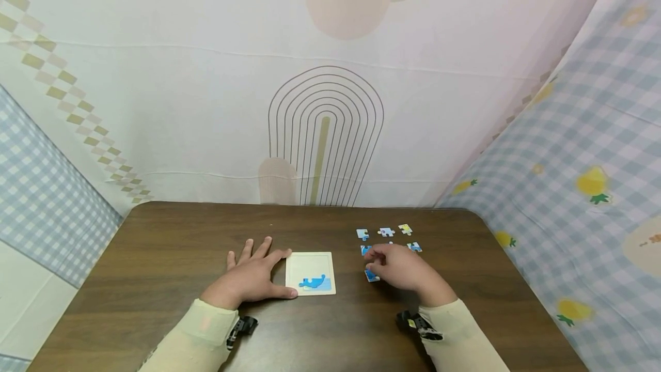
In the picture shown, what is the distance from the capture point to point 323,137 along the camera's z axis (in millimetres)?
559

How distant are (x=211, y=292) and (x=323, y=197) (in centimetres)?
38.7

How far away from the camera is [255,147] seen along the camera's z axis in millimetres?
550

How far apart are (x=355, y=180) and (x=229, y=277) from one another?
38.3cm

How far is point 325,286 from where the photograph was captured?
54.5cm

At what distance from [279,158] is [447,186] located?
486 millimetres

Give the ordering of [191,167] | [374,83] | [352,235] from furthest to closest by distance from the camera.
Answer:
[352,235] > [191,167] > [374,83]

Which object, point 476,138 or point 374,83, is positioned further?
point 476,138

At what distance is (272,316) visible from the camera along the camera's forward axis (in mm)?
494

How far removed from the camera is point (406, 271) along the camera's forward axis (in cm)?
45.4

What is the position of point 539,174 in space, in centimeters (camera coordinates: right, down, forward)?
(53.0, -3.2, 62.0)

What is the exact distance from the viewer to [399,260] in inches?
18.71

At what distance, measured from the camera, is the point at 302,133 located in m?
0.537

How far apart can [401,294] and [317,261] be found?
20.7 centimetres

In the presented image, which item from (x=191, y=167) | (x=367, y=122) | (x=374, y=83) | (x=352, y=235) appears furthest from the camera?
(x=352, y=235)

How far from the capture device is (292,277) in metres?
0.552

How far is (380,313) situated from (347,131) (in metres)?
0.434

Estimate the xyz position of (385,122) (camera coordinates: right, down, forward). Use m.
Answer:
(0.121, -0.151, 0.524)

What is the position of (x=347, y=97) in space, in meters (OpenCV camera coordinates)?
(0.036, -0.192, 0.482)

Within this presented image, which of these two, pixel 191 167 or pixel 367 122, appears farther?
pixel 191 167

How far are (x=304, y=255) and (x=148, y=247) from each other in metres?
0.343

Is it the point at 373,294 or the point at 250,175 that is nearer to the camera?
the point at 373,294

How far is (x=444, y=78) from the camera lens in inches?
18.28
